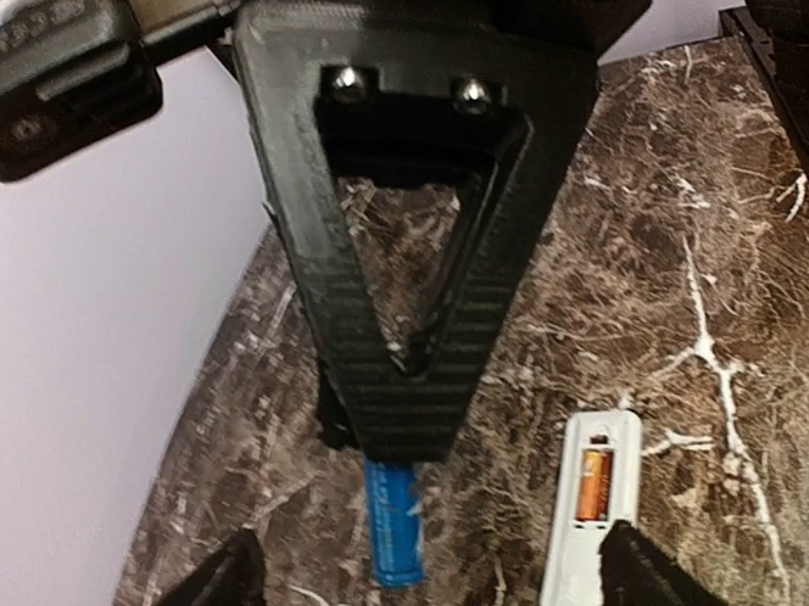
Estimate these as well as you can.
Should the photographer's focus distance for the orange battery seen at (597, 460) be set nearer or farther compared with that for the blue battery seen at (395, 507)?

farther

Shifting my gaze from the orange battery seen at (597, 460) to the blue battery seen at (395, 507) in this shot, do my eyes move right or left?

left

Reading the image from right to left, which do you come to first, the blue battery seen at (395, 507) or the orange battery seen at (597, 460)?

the orange battery

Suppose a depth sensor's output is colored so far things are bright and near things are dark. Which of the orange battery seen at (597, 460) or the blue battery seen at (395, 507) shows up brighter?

the orange battery

